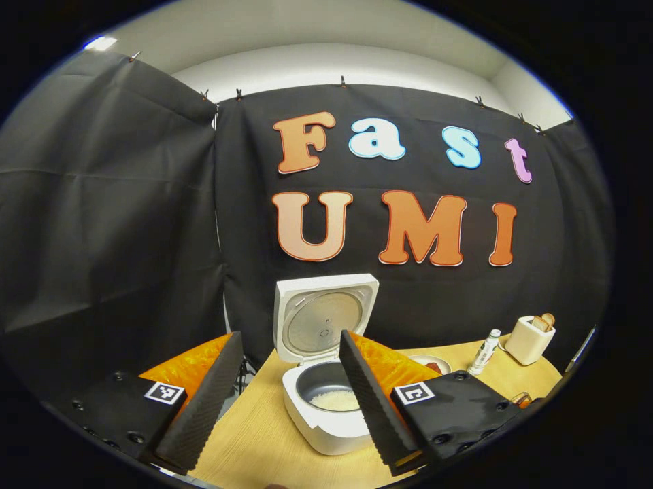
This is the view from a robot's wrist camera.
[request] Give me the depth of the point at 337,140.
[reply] 83.5cm
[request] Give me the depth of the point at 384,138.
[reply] 79.3cm
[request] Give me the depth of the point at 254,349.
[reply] 98.1cm
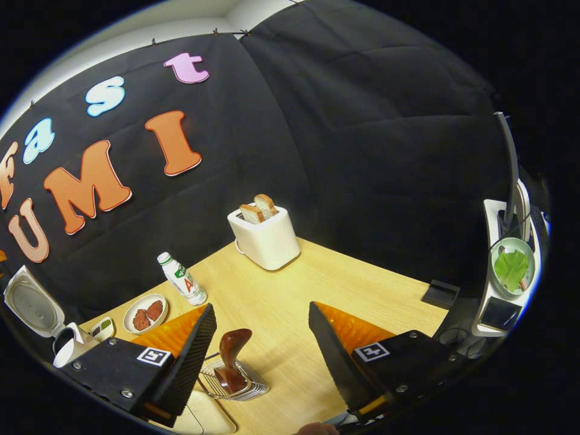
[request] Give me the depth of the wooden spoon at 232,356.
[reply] 14.0cm
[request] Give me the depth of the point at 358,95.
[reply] 56.8cm
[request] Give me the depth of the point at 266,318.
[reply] 34.8cm
